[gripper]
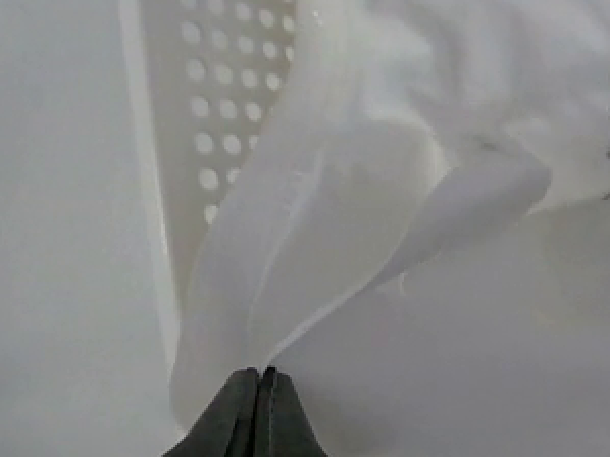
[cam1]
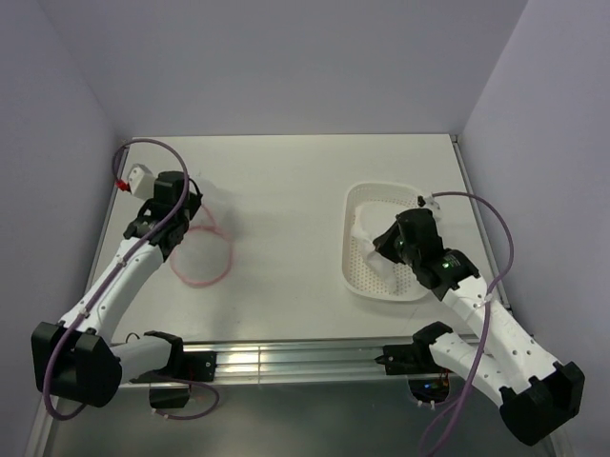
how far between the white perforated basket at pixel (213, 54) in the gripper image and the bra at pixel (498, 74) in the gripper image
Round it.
around 0.09m
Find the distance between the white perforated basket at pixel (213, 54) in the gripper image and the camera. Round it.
around 0.26m
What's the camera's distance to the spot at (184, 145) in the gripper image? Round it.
around 0.25m
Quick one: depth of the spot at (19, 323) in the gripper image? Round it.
around 0.41m
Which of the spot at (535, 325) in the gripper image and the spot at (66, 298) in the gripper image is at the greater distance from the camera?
the spot at (66, 298) in the gripper image
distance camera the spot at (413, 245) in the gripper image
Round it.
around 0.24m
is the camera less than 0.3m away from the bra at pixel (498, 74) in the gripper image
yep
